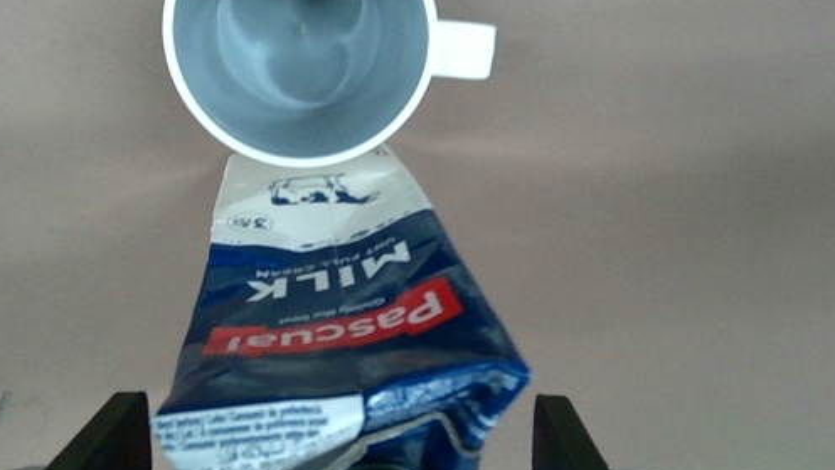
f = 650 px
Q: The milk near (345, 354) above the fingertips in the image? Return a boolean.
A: true
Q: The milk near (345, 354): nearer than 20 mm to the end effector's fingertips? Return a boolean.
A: false
